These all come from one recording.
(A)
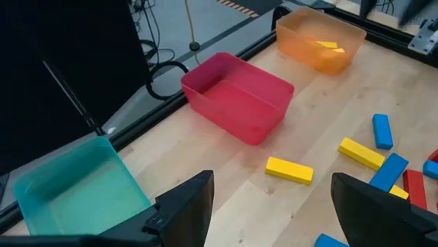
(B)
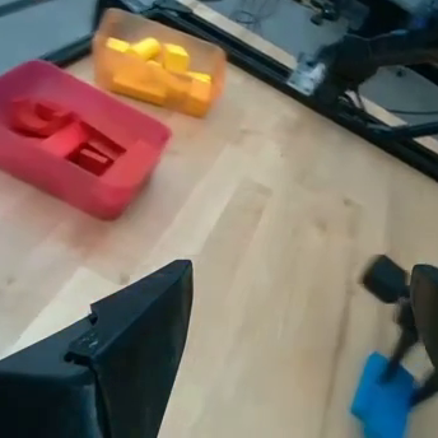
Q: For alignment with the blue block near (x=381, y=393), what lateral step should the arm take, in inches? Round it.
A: 4 right
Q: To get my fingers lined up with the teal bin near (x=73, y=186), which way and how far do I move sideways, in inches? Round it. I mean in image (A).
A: 11 left
